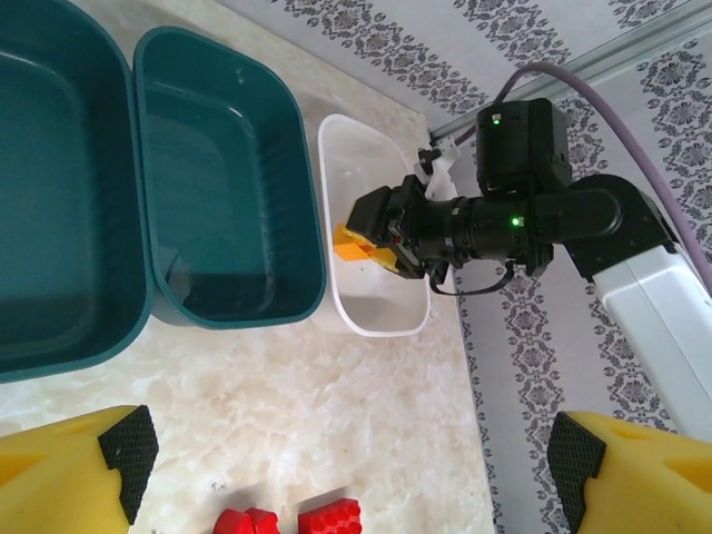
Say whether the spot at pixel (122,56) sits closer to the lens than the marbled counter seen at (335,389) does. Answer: Yes.
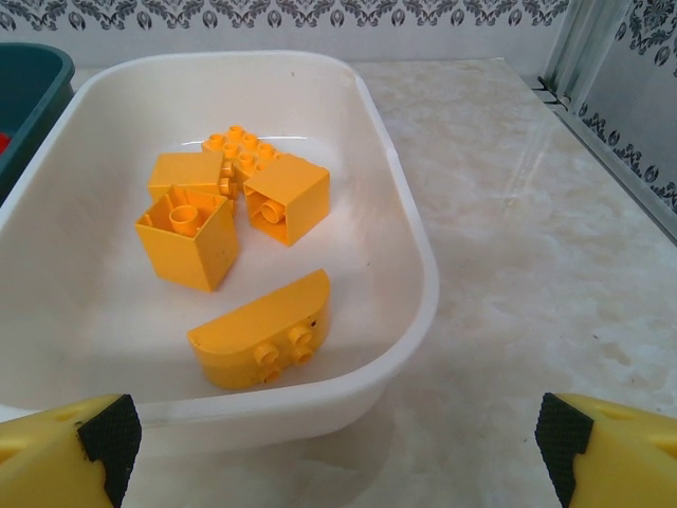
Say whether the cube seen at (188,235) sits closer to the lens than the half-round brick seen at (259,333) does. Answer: No.
